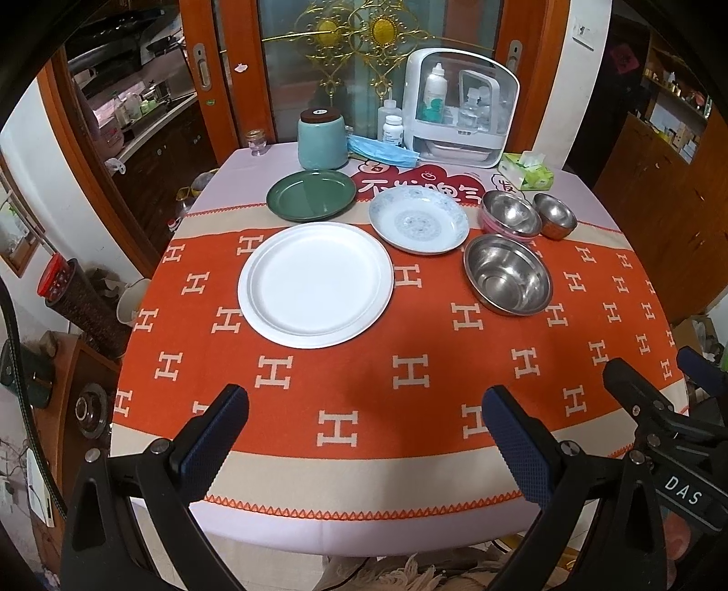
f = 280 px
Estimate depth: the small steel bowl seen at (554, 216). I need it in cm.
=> 47.8 centimeters
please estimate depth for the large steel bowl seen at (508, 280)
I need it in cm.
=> 42.1 centimeters
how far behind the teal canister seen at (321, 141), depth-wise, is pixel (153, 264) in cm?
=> 59.9 centimeters
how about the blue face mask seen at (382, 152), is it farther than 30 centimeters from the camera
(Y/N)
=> Y
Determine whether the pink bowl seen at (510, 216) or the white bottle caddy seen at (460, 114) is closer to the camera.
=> The pink bowl
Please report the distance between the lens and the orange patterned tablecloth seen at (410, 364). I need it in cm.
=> 35.0 centimeters
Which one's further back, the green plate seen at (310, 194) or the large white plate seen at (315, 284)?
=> The green plate
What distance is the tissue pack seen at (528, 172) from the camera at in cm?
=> 53.5 centimeters
